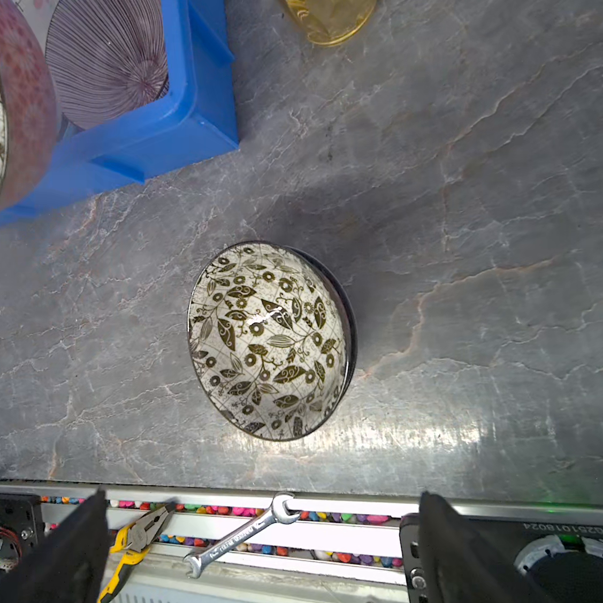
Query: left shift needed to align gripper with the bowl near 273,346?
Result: nope
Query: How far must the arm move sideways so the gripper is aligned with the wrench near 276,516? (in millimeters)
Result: right: 14 mm
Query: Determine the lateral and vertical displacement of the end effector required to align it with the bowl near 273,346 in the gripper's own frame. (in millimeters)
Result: right: 11 mm and down: 59 mm
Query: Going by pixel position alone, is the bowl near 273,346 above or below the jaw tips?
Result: above
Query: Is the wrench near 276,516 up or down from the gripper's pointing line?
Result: down
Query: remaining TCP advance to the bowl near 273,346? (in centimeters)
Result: about 17.1 cm
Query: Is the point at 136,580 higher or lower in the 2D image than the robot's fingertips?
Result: lower
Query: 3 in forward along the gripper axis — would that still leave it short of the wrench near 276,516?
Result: yep
